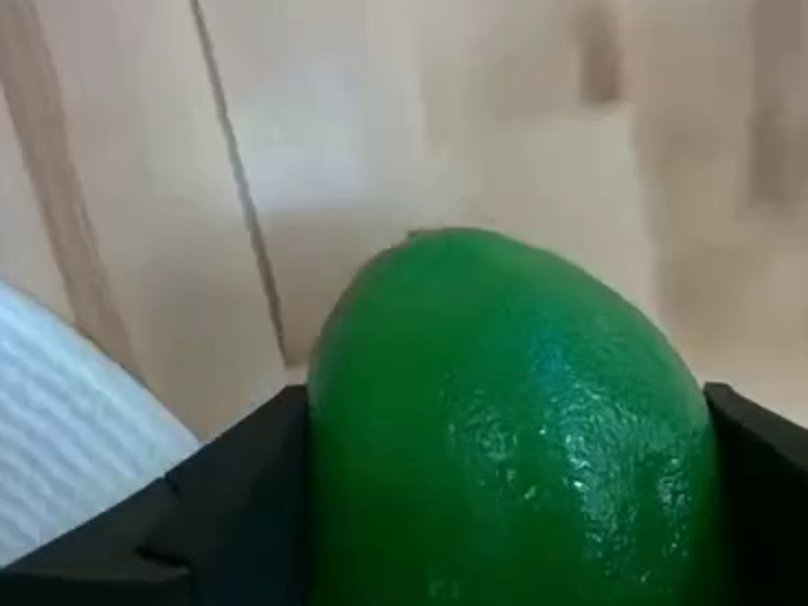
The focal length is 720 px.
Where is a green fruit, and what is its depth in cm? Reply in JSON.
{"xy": [521, 582], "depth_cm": 7.5}
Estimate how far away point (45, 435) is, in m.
0.119
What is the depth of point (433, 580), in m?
0.077
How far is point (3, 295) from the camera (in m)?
0.116
